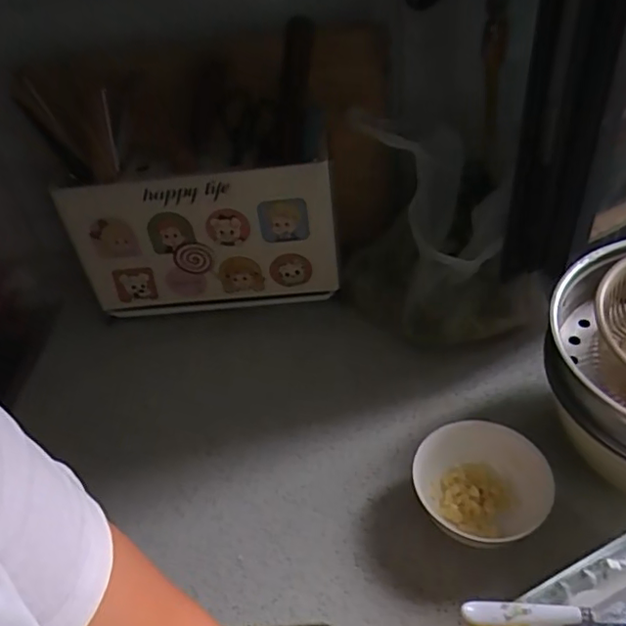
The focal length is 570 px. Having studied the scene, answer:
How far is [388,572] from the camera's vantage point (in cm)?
54.6

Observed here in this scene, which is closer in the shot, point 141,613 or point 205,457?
point 141,613

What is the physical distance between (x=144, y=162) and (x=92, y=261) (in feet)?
0.513

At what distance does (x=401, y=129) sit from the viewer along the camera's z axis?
0.734m

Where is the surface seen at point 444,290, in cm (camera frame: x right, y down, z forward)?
(15.8, -2.8, 68.7)

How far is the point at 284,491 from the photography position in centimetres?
61.8

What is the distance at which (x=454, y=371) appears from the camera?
2.403 feet

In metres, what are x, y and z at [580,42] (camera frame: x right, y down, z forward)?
(0.236, -0.239, 0.503)

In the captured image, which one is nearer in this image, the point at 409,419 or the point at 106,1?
the point at 106,1

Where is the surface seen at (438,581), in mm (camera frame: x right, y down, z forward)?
(118, 252, 536)

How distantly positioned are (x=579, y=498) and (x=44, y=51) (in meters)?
0.737

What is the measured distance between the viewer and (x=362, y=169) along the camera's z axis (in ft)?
2.474

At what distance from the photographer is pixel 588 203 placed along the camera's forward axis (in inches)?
23.20

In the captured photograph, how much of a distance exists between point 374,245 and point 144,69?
37.4 cm

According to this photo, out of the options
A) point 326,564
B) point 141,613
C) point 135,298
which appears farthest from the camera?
point 135,298

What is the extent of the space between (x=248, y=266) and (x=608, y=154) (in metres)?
0.440

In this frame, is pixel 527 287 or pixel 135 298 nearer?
pixel 527 287

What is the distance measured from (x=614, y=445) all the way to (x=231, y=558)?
0.377m

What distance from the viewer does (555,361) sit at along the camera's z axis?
531 mm

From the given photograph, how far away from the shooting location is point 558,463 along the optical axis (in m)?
0.626

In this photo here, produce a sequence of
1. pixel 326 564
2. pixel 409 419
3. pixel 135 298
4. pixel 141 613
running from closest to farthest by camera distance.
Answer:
pixel 141 613 → pixel 326 564 → pixel 409 419 → pixel 135 298

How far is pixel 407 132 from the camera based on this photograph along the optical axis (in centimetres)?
73.9

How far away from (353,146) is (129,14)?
286 mm
